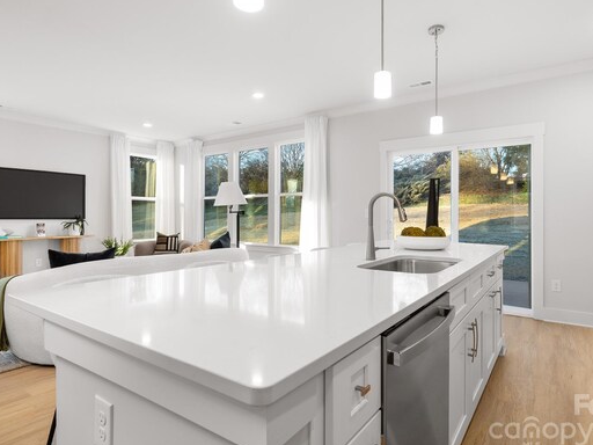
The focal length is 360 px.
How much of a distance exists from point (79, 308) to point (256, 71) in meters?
3.35

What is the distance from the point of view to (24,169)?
573cm

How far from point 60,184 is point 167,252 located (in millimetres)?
2083

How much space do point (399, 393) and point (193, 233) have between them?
21.6ft

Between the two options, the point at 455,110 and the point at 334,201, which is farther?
the point at 334,201

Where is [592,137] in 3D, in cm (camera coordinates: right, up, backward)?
(286, 82, -323)

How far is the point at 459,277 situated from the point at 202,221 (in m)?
6.26

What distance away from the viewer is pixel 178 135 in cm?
694

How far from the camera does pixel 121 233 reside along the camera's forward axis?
262 inches

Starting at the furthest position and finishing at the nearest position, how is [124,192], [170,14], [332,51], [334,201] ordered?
[124,192] > [334,201] > [332,51] > [170,14]

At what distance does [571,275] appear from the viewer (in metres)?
3.38

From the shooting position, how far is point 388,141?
4.63 m

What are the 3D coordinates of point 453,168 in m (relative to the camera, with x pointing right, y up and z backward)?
(1.89, 0.65, -4.14)

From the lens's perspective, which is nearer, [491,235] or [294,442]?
[294,442]

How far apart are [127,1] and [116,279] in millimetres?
2221

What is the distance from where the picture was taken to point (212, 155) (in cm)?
708

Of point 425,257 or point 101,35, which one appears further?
point 101,35

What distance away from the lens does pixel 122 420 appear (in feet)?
2.81

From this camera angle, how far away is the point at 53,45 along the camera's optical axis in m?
3.32

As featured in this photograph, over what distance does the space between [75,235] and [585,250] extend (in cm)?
693

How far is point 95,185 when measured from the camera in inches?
258

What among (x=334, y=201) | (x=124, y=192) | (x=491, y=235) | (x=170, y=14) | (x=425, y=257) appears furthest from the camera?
(x=124, y=192)

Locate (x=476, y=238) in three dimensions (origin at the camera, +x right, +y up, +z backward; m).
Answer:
(2.10, -0.18, -4.02)
